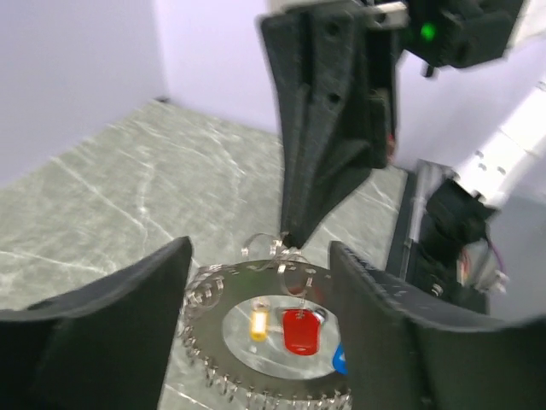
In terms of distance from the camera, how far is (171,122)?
2.782ft

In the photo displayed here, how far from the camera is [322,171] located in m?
0.182

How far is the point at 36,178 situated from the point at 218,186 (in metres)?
0.363

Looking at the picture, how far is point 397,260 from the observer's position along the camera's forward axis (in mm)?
561

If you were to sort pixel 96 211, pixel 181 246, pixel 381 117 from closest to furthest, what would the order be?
pixel 181 246, pixel 381 117, pixel 96 211

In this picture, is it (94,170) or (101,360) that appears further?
(94,170)

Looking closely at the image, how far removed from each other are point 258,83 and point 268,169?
0.248 meters

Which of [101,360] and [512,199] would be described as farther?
[512,199]

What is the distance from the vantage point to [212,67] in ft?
2.794

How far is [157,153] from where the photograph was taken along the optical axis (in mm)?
746

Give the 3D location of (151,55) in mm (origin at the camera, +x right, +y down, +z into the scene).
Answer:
(-312, -392, 860)

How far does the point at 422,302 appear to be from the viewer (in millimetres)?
81

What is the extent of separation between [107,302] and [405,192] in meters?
0.700

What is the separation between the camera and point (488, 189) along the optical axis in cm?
44.1

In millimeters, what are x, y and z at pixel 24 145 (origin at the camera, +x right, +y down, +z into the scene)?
(-488, -121, 651)

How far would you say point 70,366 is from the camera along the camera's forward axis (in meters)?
0.064

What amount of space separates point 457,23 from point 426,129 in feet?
1.827
